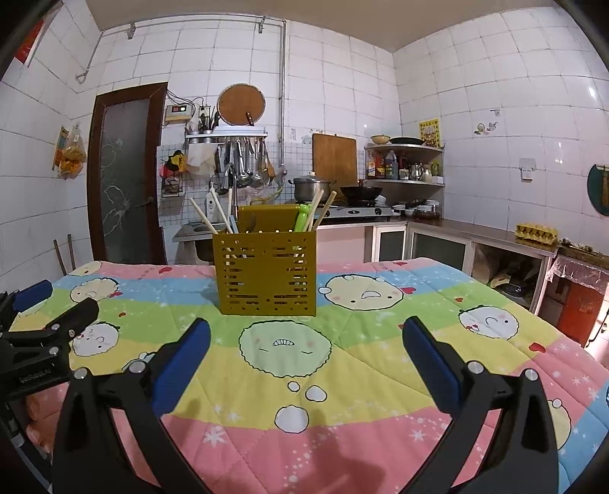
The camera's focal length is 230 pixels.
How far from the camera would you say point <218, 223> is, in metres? 1.508 m
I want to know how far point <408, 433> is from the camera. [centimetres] 13.0 cm
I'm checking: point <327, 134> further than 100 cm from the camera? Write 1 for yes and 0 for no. 1
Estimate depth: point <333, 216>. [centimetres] 140.1 cm
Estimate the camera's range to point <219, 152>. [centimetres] 145.1 cm
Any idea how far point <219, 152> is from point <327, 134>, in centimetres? 91.5 cm
